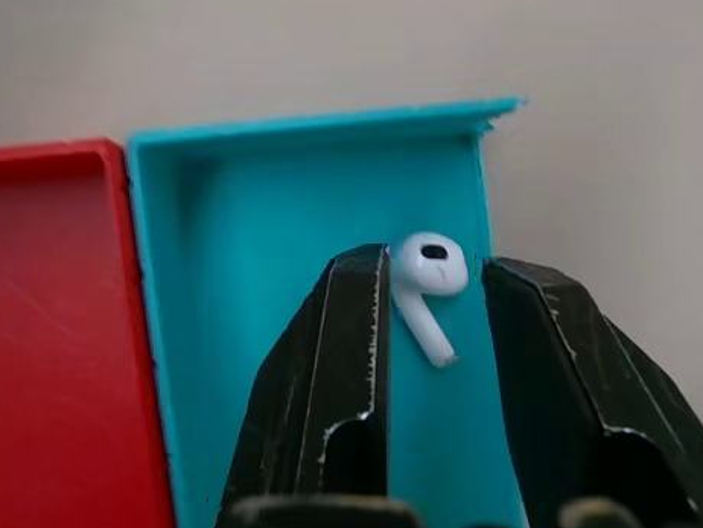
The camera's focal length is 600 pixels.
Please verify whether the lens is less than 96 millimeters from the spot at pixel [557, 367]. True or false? True.
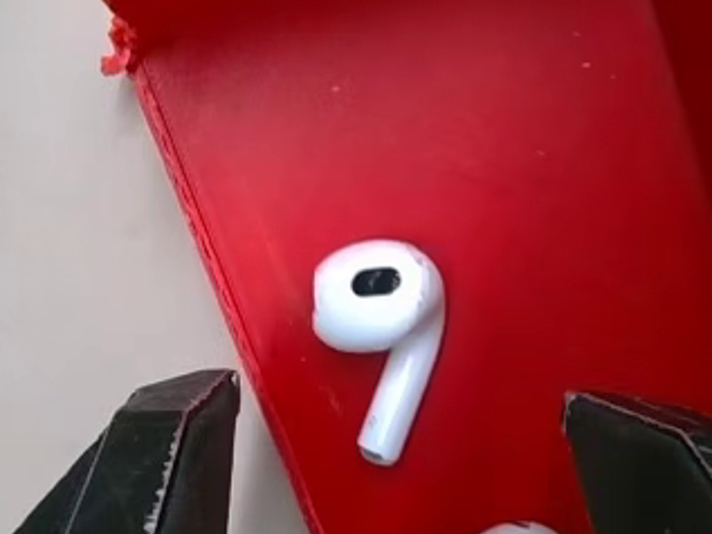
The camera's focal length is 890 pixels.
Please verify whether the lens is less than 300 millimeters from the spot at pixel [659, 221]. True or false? True.
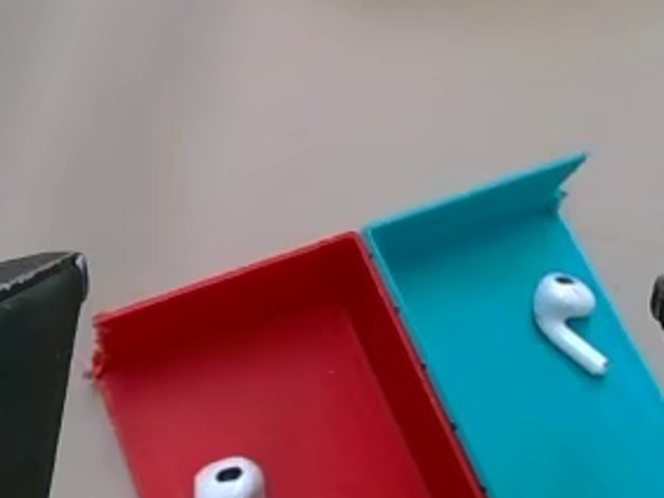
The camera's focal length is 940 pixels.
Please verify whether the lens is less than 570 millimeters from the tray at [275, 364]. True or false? True.
